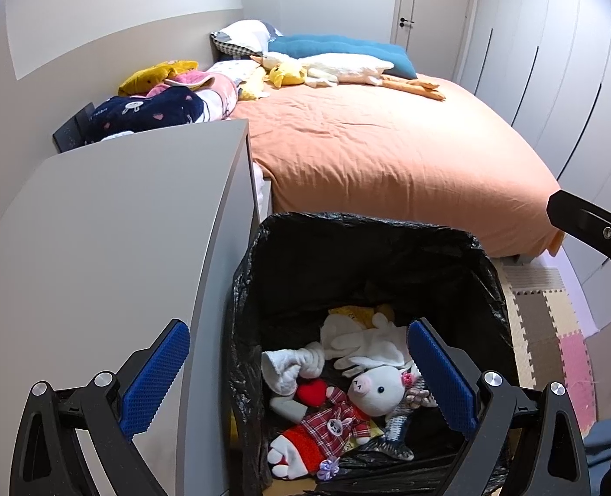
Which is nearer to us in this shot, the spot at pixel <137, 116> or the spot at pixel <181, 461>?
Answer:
The spot at pixel <181, 461>.
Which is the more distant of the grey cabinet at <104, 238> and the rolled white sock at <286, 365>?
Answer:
The rolled white sock.
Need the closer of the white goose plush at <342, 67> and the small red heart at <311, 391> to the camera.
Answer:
The small red heart.
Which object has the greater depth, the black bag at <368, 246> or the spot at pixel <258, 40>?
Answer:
The spot at pixel <258, 40>.
